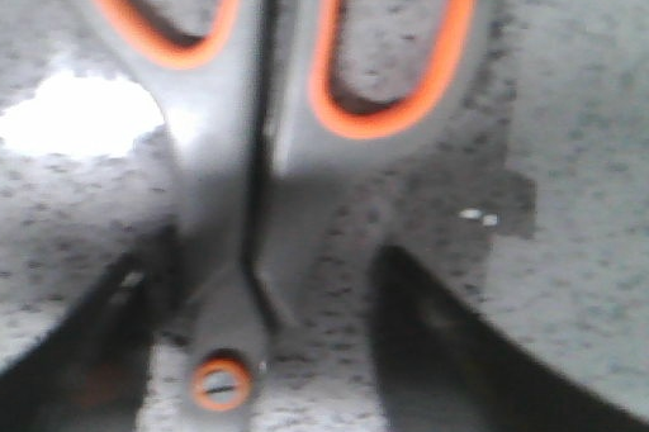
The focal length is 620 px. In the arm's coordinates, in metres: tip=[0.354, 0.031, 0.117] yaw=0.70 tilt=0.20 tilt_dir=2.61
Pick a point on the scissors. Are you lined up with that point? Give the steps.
Scissors: pixel (268, 158)
Spot straight below the gripper: (272, 293)
Gap right in the picture ≈ 0.001 m
Gap up in the picture ≈ 0.027 m
Picture right, in the arm's axes = (cos(yaw), sin(yaw)) = (cos(0.70), sin(0.70)) = (0.765, 0.644)
Picture up, in the arm's axes = (-sin(yaw), cos(yaw)) = (-0.644, 0.765)
Move = gap right × picture right + gap up × picture up = 0.001 × (0.765, 0.644) + 0.027 × (-0.644, 0.765) = (-0.017, 0.021) m
New position = tip + move = (0.354, 0.031) + (-0.017, 0.021) = (0.337, 0.052) m
Length of the move = √((-0.017)² + 0.021²) = 0.027 m
Lined up (within 0.02 m)? 0.027 ≥ 0.02, so no
